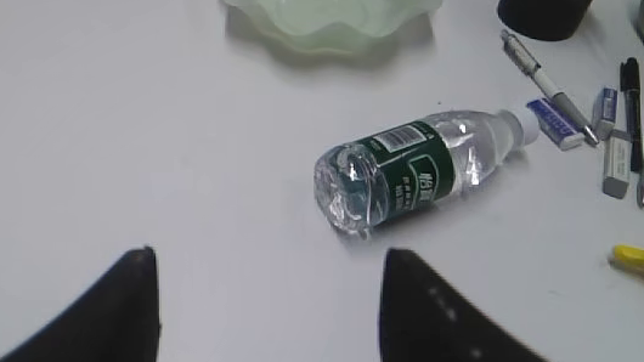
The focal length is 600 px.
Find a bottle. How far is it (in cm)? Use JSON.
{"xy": [383, 176], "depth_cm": 38.6}
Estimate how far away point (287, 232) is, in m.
0.417
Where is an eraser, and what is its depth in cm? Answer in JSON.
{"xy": [561, 131], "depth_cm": 48.8}
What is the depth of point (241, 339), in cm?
36.2
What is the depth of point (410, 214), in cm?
43.2
